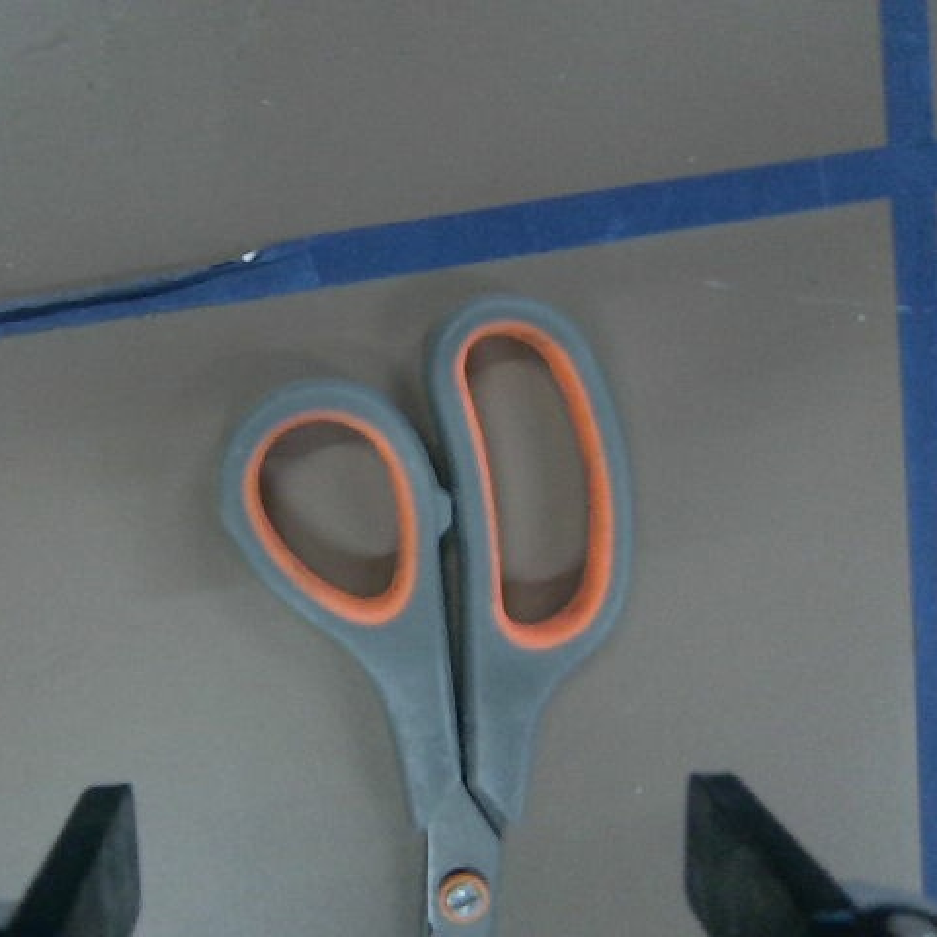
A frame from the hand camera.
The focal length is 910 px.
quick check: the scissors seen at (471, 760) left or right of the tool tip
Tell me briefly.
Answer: Relative to my fingers, the scissors seen at (471, 760) is on my right.
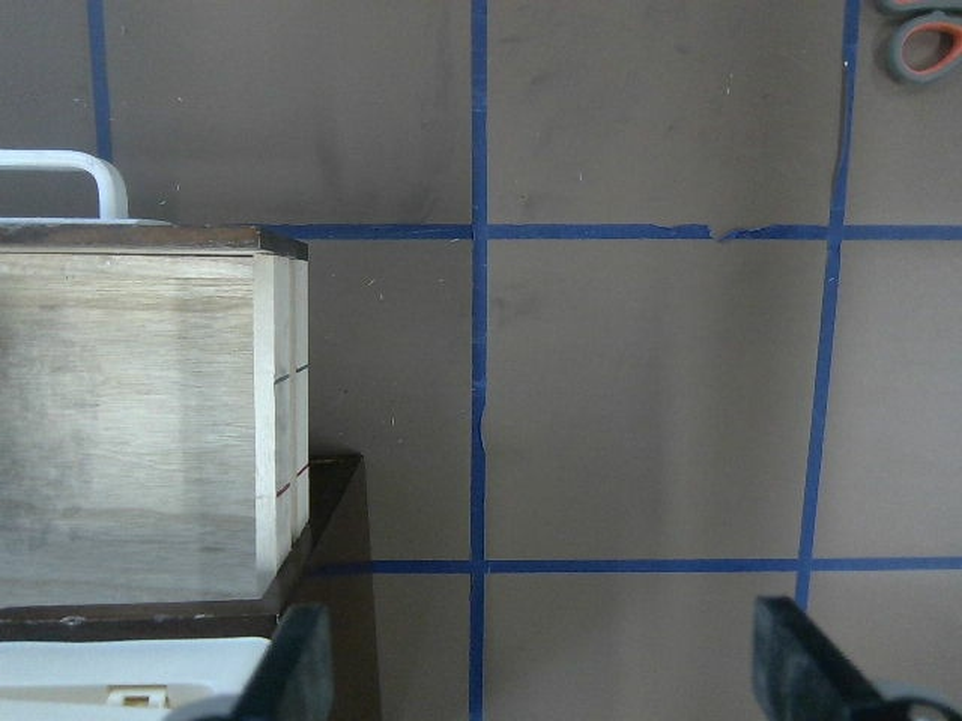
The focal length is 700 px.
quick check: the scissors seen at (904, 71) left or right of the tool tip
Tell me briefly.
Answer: Relative to my fingers, the scissors seen at (904, 71) is on my right.
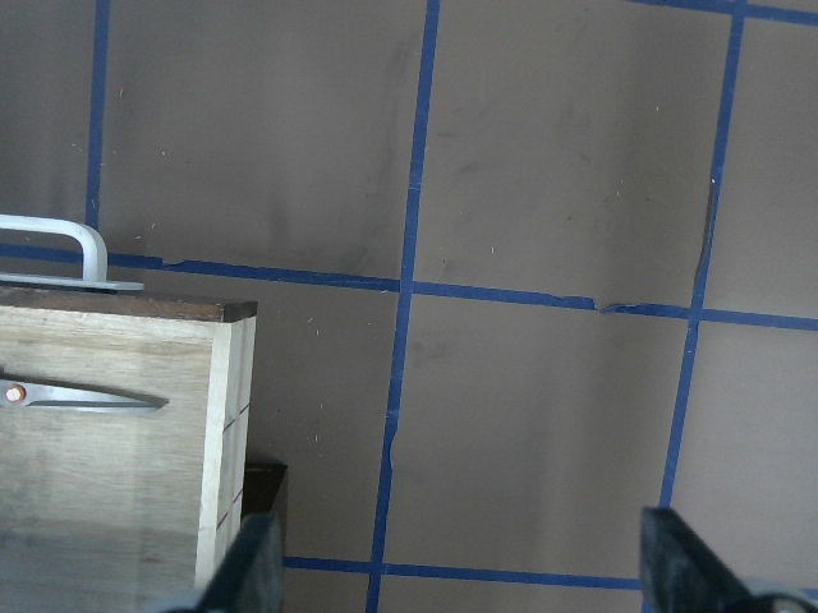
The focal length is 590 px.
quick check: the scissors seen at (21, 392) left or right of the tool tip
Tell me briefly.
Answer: Relative to my fingers, the scissors seen at (21, 392) is on my left.
